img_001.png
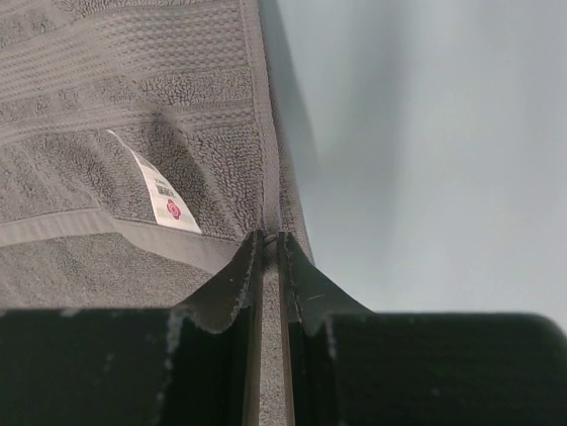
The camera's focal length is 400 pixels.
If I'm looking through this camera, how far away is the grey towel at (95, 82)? Depth: 0.196 m.
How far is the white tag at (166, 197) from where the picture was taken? The depth is 0.200 m.
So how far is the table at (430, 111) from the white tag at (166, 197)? It comes to 0.129 m.
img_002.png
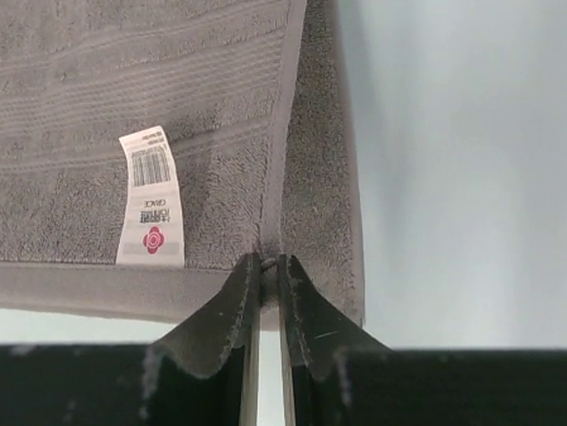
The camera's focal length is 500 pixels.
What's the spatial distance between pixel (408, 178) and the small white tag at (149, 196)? That's roughly 0.122 m.
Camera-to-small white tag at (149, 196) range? Roughly 0.191 m from the viewpoint.
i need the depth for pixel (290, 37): 0.193 m, roughly.
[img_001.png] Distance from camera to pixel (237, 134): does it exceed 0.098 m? yes
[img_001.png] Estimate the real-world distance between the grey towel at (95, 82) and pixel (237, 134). About 0.082 m, straight-line.
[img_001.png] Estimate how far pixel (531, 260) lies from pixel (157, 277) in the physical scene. Best guess: 0.181 m.
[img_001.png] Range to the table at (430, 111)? 0.153 m from the camera.
